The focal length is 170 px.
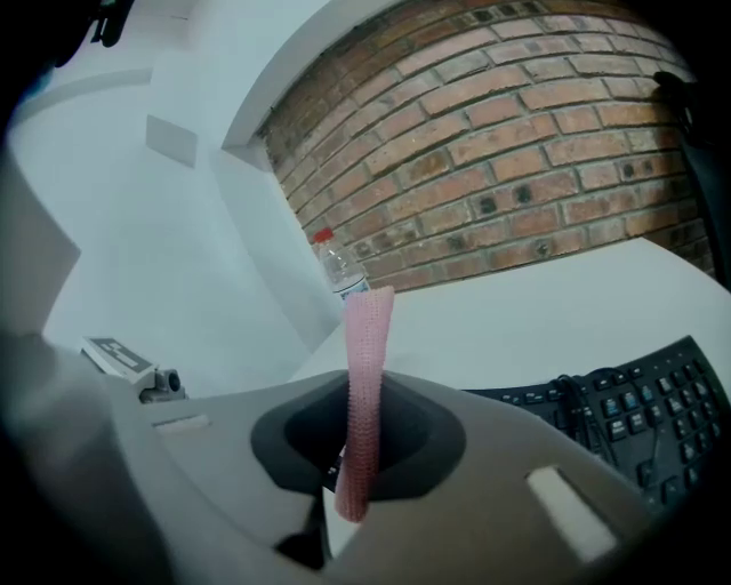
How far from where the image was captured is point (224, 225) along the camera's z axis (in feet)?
1.250

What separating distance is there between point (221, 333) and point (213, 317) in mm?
44

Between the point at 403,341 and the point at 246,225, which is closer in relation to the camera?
the point at 403,341

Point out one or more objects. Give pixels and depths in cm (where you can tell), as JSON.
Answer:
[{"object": "keyboard", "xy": [640, 410]}, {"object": "cloth", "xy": [363, 400], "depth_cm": 8.0}]

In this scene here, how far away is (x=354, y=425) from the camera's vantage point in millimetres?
80

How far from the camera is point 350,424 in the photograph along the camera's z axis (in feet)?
0.264

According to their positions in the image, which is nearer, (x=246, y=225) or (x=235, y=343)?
(x=235, y=343)

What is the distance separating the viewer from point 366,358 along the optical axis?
86 mm

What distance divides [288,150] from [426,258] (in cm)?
53.2

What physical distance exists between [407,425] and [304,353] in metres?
0.508

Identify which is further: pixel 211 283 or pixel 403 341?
pixel 211 283

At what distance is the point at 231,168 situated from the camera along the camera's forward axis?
15.33 inches

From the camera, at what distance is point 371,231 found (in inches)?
17.30

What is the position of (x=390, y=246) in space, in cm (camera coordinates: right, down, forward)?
(6.1, -10.9, 43.5)

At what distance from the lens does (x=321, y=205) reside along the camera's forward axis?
0.471 metres

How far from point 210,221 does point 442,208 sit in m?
0.587

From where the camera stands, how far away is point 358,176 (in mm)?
384

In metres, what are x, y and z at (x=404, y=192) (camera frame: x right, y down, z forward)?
(0.087, -0.217, 0.355)
